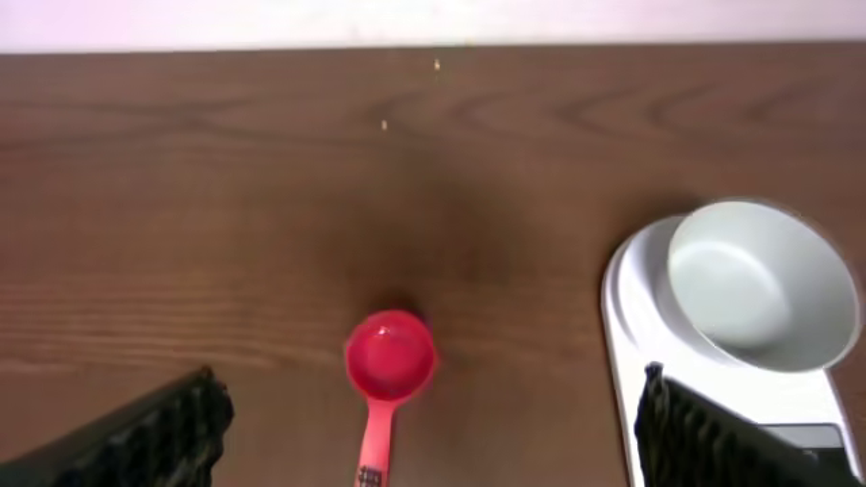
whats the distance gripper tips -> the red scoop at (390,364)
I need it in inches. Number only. 9.7
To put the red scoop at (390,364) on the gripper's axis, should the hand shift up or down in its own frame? down
